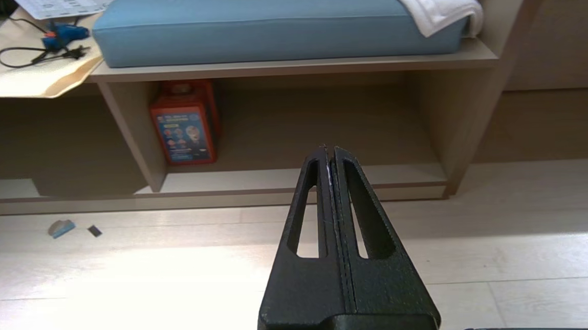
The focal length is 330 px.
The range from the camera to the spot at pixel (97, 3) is 89.2 cm.
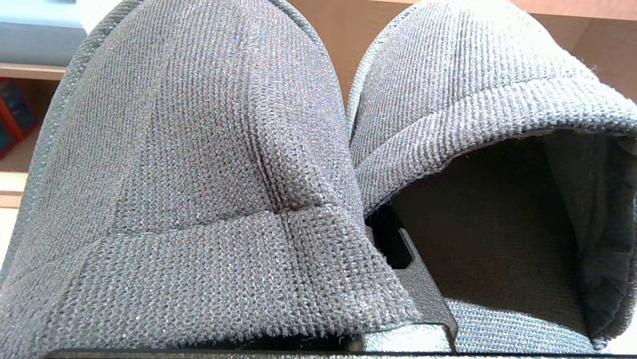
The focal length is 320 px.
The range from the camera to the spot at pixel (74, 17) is 61.3 cm.
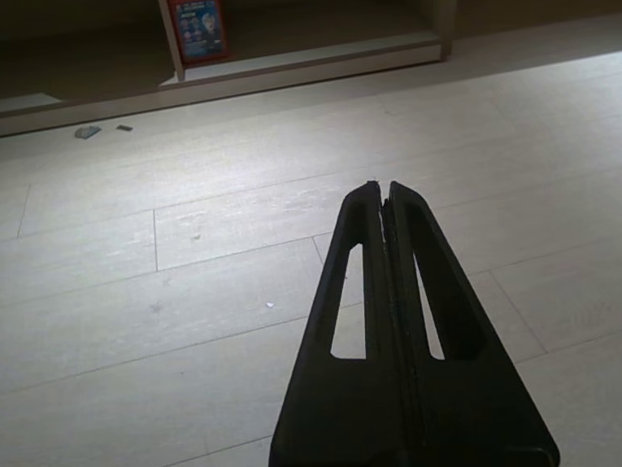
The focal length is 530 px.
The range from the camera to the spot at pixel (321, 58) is 152.2 cm.
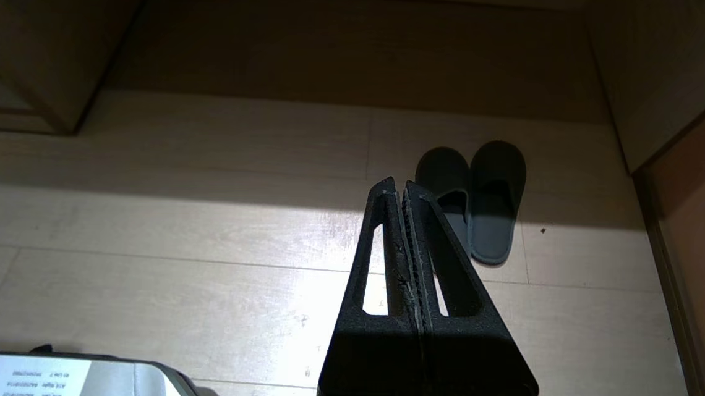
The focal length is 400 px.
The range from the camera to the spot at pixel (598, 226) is 75.4 cm.
